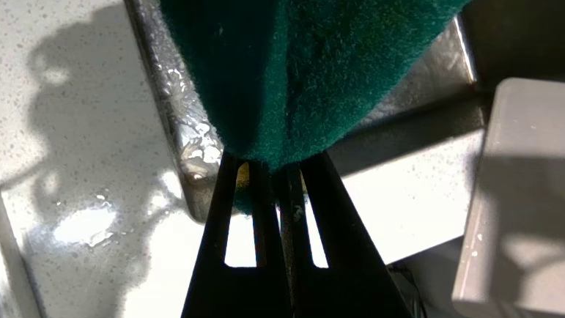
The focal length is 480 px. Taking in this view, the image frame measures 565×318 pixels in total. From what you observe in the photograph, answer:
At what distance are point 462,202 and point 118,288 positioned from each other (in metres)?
0.32

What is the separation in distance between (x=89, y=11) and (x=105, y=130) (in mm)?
90

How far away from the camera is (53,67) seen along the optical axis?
0.34 m

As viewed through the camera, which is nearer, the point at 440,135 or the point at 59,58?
the point at 59,58

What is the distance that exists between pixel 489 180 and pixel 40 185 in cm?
37.8

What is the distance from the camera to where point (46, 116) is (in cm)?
33.5

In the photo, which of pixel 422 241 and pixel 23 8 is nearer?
pixel 23 8

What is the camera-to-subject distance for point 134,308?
42.9 cm

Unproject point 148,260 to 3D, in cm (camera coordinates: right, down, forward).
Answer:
(-12.0, 9.1, 42.0)

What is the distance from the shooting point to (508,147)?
446 mm

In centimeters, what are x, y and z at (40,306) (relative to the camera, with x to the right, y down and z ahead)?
(-21.3, 13.0, 40.4)

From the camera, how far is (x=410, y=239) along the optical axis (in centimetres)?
46.4

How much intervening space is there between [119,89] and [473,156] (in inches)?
12.54

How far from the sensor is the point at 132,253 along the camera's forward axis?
41.4 centimetres

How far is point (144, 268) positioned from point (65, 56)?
0.20 metres

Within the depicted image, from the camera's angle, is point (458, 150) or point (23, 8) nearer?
point (23, 8)

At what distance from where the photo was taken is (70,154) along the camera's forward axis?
0.34 m

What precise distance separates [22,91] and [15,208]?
8.6cm

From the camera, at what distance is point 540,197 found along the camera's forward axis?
1.412 feet

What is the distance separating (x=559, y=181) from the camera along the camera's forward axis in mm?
429

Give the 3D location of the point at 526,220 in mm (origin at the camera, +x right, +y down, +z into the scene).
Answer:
(207, 52, 434)
